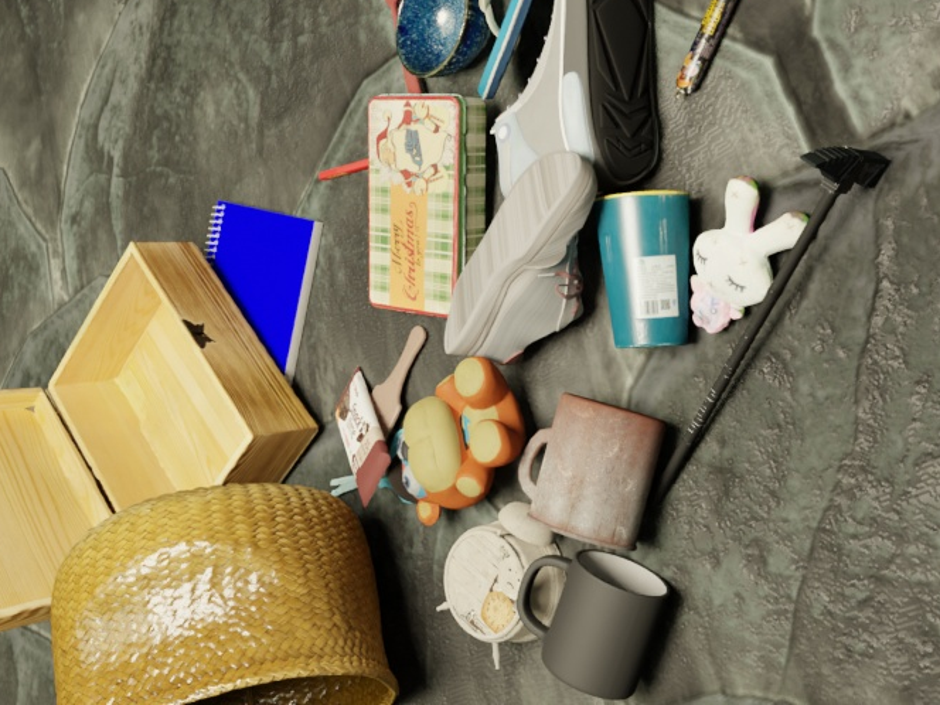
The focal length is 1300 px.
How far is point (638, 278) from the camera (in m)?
1.00
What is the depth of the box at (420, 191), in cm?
121.1
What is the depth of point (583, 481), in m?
0.99
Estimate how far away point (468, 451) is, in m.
1.09
